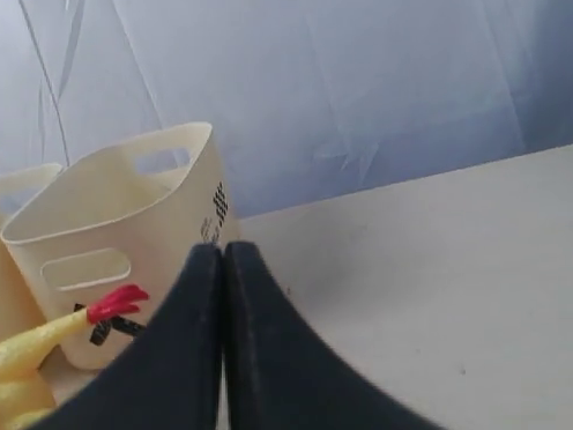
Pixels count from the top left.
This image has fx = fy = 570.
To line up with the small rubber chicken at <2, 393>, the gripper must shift left.
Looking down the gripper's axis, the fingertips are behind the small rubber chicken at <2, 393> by 23 cm.
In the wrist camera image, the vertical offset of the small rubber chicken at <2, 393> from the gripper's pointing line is 25 cm down.
